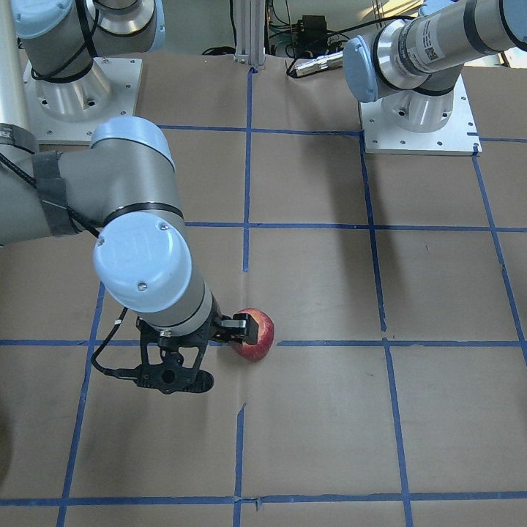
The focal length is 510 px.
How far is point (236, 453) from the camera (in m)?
0.768
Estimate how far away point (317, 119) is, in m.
1.107
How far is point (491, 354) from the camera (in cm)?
86.1
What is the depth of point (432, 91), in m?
1.021
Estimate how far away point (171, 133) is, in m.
1.081
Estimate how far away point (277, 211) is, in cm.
99.2
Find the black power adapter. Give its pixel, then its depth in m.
(311, 34), 2.220 m
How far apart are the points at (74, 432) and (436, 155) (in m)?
0.863
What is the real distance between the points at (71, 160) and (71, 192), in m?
0.032
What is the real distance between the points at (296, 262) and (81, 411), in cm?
43.4
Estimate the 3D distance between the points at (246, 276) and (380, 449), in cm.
36.5
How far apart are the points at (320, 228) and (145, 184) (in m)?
0.549
